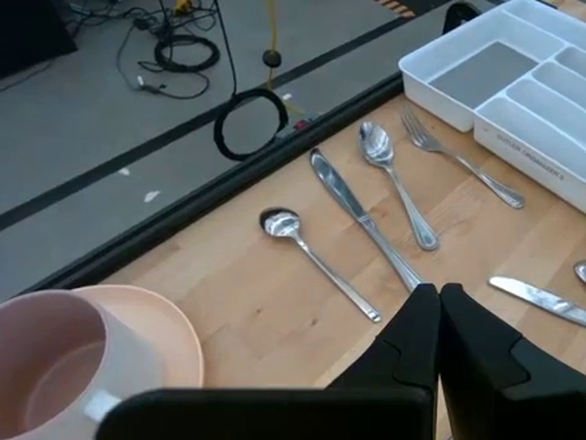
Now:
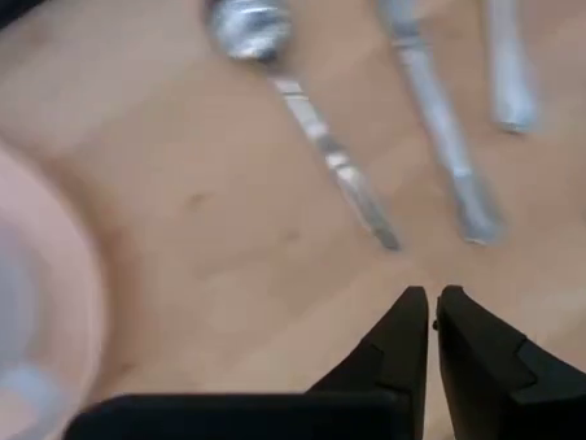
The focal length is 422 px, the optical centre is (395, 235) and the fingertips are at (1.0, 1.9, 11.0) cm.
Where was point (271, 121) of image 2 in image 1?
[298, 265]
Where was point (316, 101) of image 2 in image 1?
[322, 253]
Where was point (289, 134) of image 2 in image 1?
[309, 269]
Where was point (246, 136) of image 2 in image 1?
[285, 274]
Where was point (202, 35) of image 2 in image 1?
[255, 236]
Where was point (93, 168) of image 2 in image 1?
[196, 303]
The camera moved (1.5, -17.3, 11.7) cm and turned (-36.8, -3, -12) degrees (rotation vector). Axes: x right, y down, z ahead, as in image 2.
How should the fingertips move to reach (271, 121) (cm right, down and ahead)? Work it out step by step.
In image 1: (298, 265)
Lens distortion: small
Without the rotation = (298, 265) rotated by (36.8, 3, 12) degrees = (333, -58)
Shift in y = -58 − 121 = -179 px
Pixels from centre = -58 − 235 = -293 px
Depth = (focal length × move down − pixels from centre × move ahead) ÷ shift = (422 × (-17.3) − (-293) × 11.7) ÷ (-179) = (-7300.6 − (-3428.1)) ÷ (-179) = -3872.5 ÷ (-179) = 21.6 cm
Right of the camera = (x − centre x) × depth ÷ focal length = (271 − 395) × 21.6 ÷ 422 = -6.3 cm
Down from the camera = (y − centre y) × depth ÷ focal length = (121 − 235) × 21.6 ÷ 422 = -5.8 cm
Offset = (right, down, depth) − fingertips = (-6.3, -5.8, 21.6) − (1.0, 1.9, 11.0) = (-7.3, -7.7, 10.6) cm
Between the fingers? no
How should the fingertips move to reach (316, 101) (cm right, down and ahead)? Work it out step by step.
In image 1: (322, 253)
Lens distortion: small
Without the rotation = (322, 253) rotated by (36.8, 3, 12) degrees = (362, -69)
Shift in y = -69 − 101 = -170 px
Pixels from centre = -69 − 235 = -304 px
Depth = (focal length × move down − pixels from centre × move ahead) ÷ shift = (422 × (-17.3) − (-304) × 11.7) ÷ (-170) = (-7300.6 − (-3556.8)) ÷ (-170) = -3743.8 ÷ (-170) = 22.0 cm
Right of the camera = (x − centre x) × depth ÷ focal length = (316 − 395) × 22.0 ÷ 422 = -4.1 cm
Down from the camera = (y − centre y) × depth ÷ focal length = (101 − 235) × 22.0 ÷ 422 = -7.0 cm
Offset = (right, down, depth) − fingertips = (-4.1, -7.0, 22.0) − (1.0, 1.9, 11.0) = (-5.1, -8.9, 11.0) cm
Between the fingers? no
